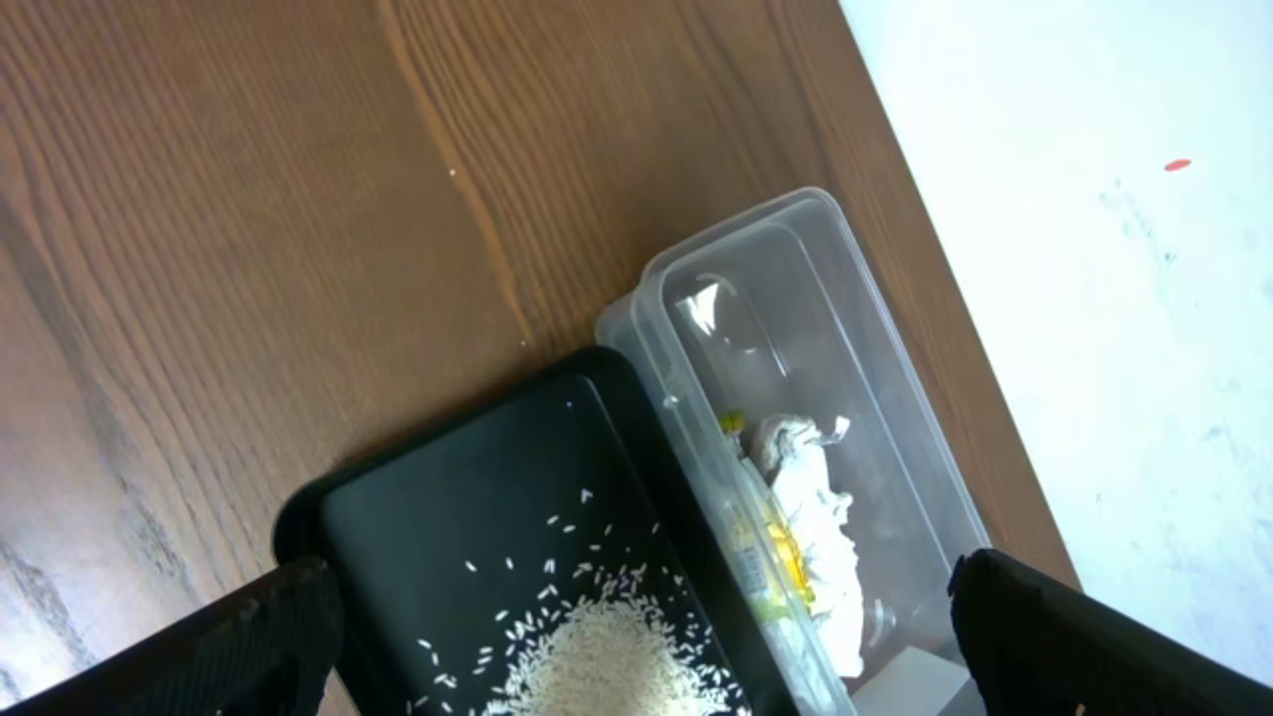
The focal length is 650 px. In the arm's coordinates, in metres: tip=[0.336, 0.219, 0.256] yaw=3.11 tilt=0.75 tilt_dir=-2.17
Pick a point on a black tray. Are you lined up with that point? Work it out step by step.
Black tray: pixel (452, 498)
Going straight down, the gripper lands at: (402, 494)
Gap right in the picture ≈ 0.025 m
Gap up in the picture ≈ -0.002 m
Picture right, in the arm's axes = (cos(yaw), sin(yaw)) = (cos(3.11), sin(3.11)) = (-1.000, 0.032)
Picture up, in the arm's axes = (-sin(yaw), cos(yaw)) = (-0.032, -1.000)
Move = gap right × picture right + gap up × picture up = 0.025 × (-1.000, 0.032) + (-0.002) × (-0.032, -1.000) = (-0.025, 0.003) m
New position = tip + move = (0.336, 0.219) + (-0.025, 0.003) = (0.311, 0.222) m
Length of the move = √((-0.025)² + 0.003²) = 0.025 m
Lined up (within 0.02 m)? 0.025 ≥ 0.02, so no
